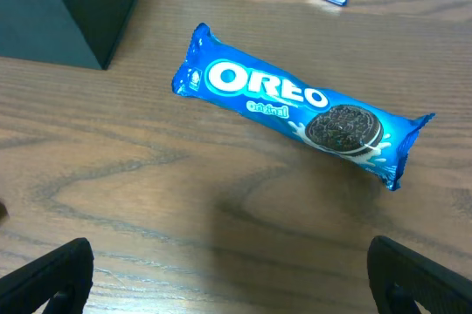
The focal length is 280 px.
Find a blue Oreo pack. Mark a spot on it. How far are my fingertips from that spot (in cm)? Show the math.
Where the fingertips would meet: at (224, 259), depth ~ 9.5 cm
Blue Oreo pack: at (351, 130), depth ~ 18.5 cm
Forward = object depth - fingertip depth = 18.5 - 9.5 = 9.0 cm
Right of the fingertips ~ 8.3 cm
Down from the fingertips ~ -5.1 cm
Straight-line distance = sqrt(forward**2 + right**2 + down**2) = sqrt(9.0**2 + 8.3**2 + (-5.1)**2) = 13.3 cm
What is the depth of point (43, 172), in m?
0.216
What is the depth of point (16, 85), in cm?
24.8
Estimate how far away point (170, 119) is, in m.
0.234
